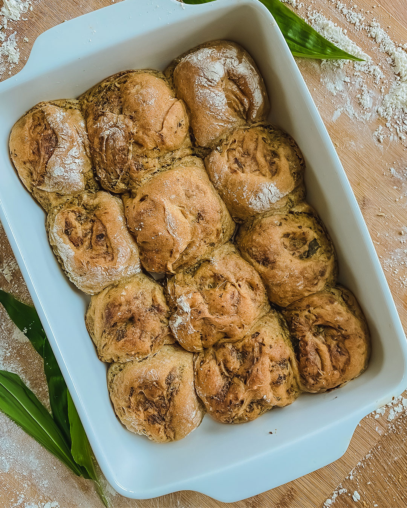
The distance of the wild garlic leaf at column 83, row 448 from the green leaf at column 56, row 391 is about 5 centimetres.
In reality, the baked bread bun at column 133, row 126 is 7 centimetres wide.
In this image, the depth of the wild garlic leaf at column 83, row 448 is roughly 40 centimetres.
